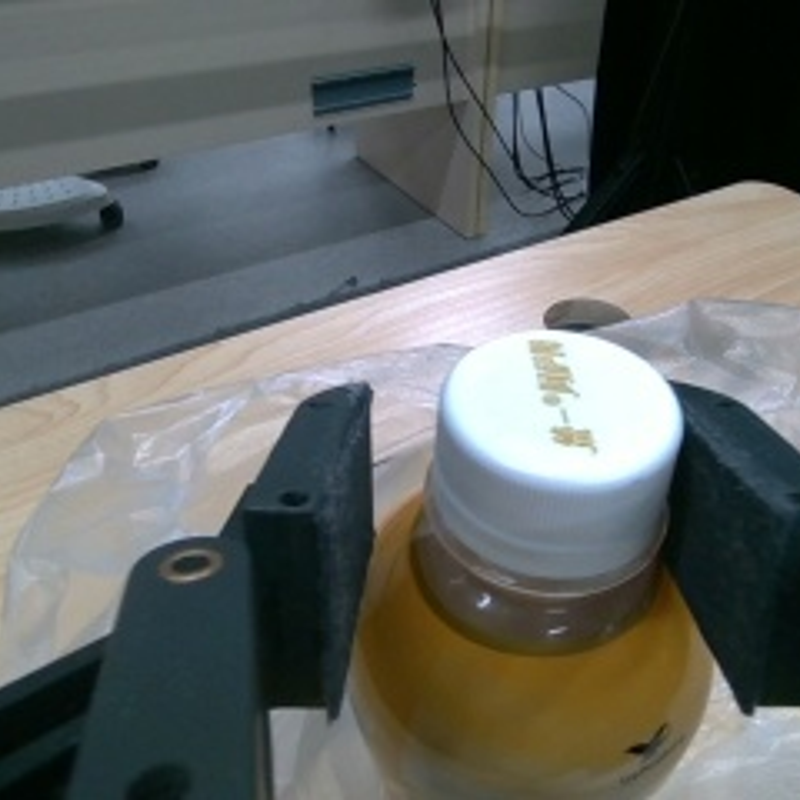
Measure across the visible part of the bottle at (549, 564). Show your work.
True size ≈ 3.6 cm
Endpoints: (374, 564), (658, 564)
Apparent size = 658 - 374 = 284 px
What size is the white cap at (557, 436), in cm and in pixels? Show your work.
True size ≈ 2.9 cm
Endpoints: (536, 574), (574, 333)
Apparent size = sqrt((574 - 536)^2 + (574 - 333)^2) = 244 px
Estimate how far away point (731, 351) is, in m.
0.24
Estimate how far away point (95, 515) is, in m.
0.17
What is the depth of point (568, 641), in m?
0.08
